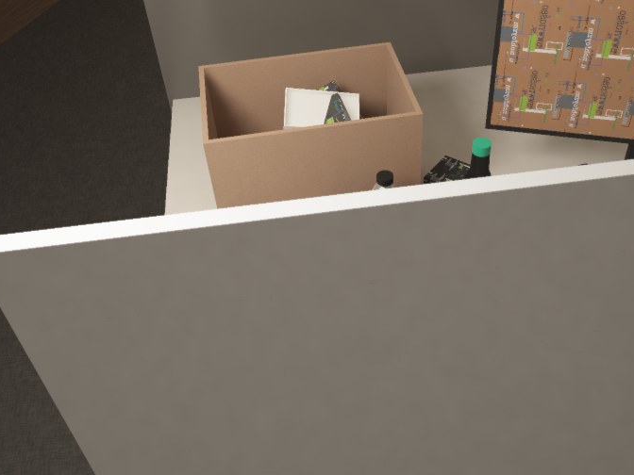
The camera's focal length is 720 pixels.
If I'm looking through this camera, how far away is the spot at column 176, row 473? 0.86 meters.
Which of the spot at column 394, row 158 or the spot at column 360, row 106 is the shorter distance from the camera? The spot at column 394, row 158.
Identify the one closer to the camera: the spot at column 550, row 86 or the spot at column 393, row 303. The spot at column 393, row 303.
